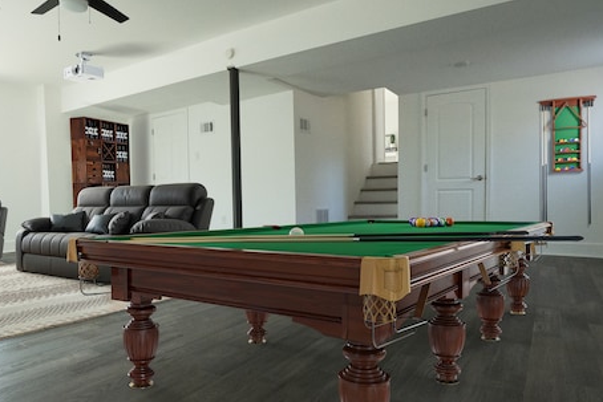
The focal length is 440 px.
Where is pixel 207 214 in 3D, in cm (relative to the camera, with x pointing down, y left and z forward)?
(14, 101, 460)

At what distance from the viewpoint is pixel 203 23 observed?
505cm

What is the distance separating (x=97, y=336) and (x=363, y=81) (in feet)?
17.2

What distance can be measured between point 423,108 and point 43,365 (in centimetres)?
633

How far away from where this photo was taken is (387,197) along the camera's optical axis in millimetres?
8256

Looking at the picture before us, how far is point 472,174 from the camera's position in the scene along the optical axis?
668 centimetres

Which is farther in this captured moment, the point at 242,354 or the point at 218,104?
the point at 218,104

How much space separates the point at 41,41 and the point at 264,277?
5.68 meters

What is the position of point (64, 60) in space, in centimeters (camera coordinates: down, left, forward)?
(-202, 341, 608)

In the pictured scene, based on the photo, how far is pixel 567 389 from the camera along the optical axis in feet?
6.01

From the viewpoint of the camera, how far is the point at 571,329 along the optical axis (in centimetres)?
268

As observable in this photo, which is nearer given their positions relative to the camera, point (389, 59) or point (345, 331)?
point (345, 331)

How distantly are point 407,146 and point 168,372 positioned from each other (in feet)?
19.2

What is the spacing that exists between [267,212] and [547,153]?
156 inches

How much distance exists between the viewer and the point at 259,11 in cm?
479

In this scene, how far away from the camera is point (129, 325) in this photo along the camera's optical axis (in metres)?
1.74

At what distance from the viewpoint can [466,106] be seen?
6.75 m

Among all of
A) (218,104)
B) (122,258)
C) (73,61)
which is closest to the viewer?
(122,258)

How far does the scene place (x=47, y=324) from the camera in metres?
2.60

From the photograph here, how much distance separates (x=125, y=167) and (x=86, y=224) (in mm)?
3581

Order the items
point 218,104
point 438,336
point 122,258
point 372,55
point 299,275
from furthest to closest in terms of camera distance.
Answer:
point 218,104, point 372,55, point 438,336, point 122,258, point 299,275

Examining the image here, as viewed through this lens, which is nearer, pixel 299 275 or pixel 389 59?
pixel 299 275

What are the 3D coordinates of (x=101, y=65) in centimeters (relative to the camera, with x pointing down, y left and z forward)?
(-205, 303, 646)
